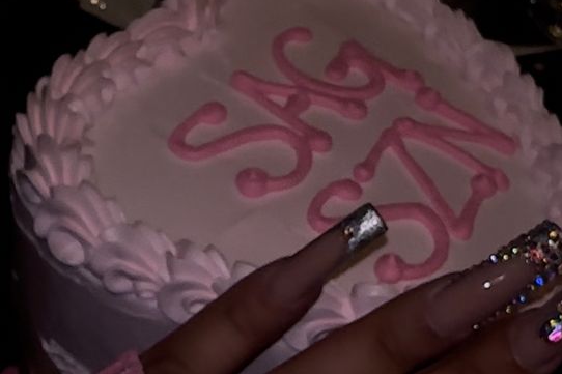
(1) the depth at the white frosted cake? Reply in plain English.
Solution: The camera sees the white frosted cake at a depth of 47.1 centimetres.
